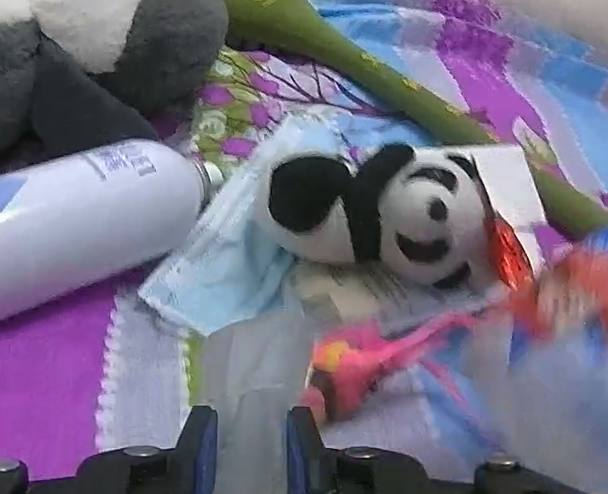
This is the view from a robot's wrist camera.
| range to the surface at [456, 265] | 29 centimetres |
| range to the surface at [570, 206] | 41 centimetres |
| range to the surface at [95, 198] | 26 centimetres |
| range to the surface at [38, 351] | 24 centimetres |
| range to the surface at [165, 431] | 23 centimetres |
